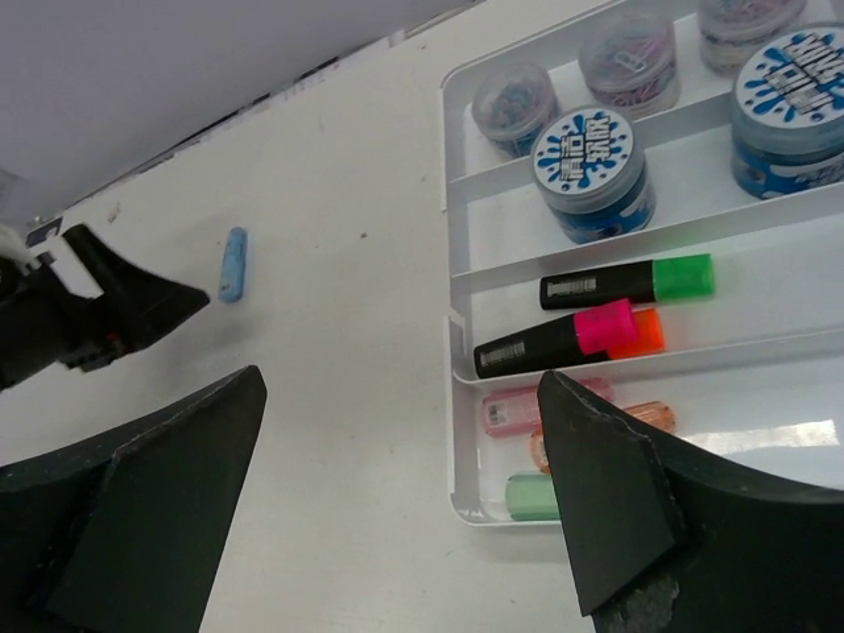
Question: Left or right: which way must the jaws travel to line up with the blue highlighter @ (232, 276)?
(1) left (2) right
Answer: 1

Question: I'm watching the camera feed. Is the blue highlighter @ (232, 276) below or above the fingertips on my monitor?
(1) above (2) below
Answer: 1

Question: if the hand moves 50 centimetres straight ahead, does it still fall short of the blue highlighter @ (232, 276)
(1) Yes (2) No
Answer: 2

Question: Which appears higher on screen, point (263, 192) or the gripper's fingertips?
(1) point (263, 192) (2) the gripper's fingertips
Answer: 1

